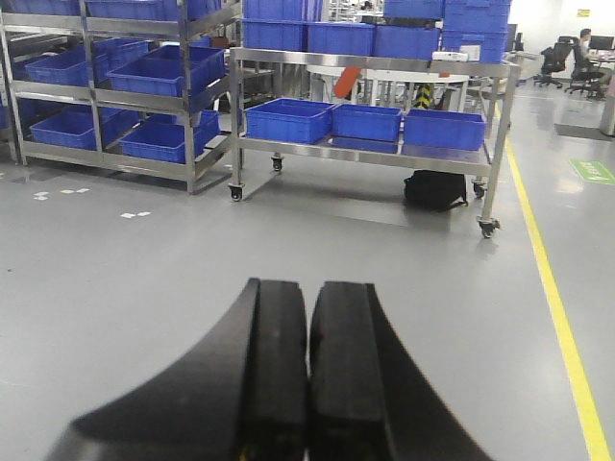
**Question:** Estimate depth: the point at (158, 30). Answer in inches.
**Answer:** Around 100 inches.

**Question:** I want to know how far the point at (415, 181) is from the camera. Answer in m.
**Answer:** Around 2.83 meters.

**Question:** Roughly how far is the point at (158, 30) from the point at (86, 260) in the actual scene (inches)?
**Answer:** Around 51 inches.

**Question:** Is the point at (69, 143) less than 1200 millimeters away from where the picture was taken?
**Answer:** No.

